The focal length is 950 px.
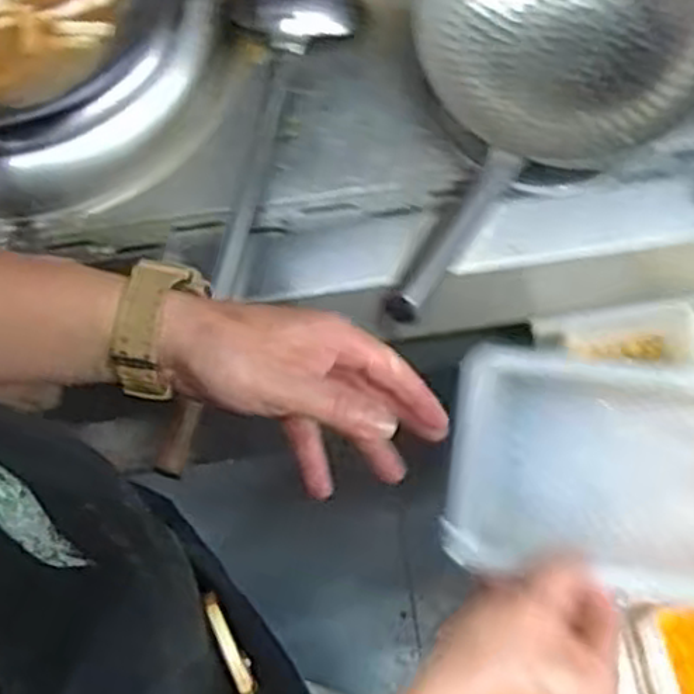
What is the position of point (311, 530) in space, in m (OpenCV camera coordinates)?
(-0.062, 0.325, 1.691)

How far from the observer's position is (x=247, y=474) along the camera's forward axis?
1.73 metres

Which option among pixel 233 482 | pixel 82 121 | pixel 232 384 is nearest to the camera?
pixel 232 384

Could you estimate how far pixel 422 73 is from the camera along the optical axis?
914 mm

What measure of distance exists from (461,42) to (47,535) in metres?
0.68

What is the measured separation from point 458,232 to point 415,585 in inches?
36.81

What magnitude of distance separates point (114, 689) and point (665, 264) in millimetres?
672

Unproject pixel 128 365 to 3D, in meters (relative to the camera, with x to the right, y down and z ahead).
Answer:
(-0.119, 0.010, 0.527)

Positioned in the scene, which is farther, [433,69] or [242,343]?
[433,69]

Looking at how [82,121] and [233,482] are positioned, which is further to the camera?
[233,482]

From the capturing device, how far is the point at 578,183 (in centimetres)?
89.7

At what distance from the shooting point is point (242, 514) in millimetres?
1712

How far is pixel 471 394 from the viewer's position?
542 mm

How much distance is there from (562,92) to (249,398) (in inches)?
22.01

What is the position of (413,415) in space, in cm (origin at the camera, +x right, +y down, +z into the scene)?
(4.2, 4.2, 58.3)

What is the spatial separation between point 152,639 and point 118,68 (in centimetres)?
63.7

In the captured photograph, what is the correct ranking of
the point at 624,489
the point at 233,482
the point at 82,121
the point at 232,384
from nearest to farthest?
the point at 232,384 < the point at 624,489 < the point at 82,121 < the point at 233,482

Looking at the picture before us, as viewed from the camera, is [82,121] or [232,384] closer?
[232,384]

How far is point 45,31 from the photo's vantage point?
2.963 feet

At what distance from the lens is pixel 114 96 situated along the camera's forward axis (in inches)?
35.60

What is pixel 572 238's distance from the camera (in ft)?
2.77

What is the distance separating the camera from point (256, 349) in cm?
51.5

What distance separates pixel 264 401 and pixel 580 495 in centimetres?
21.8
